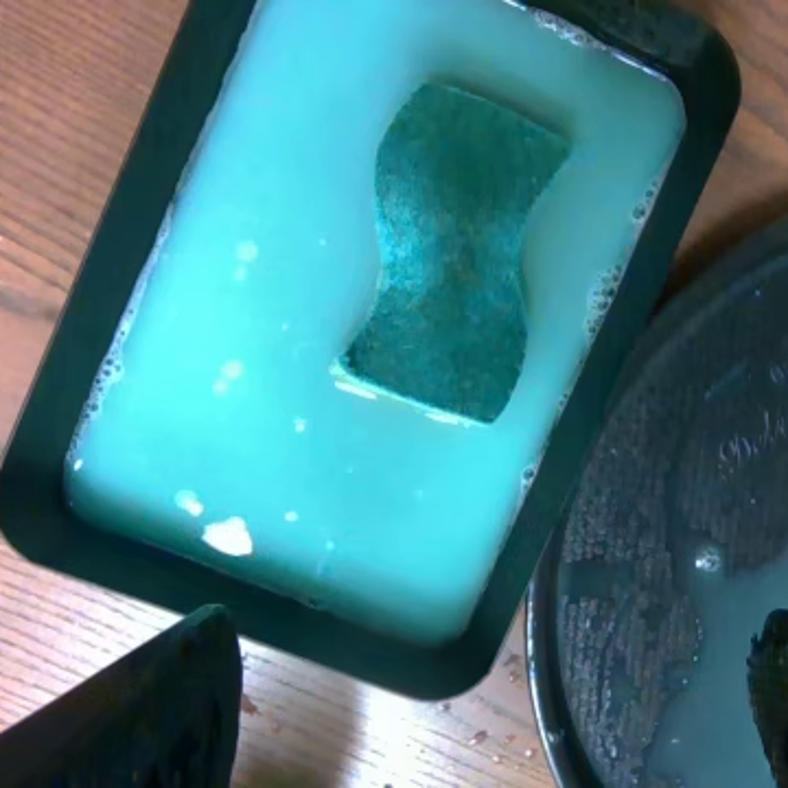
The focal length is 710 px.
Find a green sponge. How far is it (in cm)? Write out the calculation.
Position in the image: (454, 252)
Edges: (419, 400), (484, 98)
Span in the image = sqrt((484 - 419)**2 + (400 - 98)**2) = 309 px
Real span ~ 11.4 cm
Distance from the camera = focal length * real span / span in the image = 710 * 11.4 / 309 = 26.2 cm
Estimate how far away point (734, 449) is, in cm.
30.9
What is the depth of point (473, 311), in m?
0.267
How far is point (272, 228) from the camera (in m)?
0.276
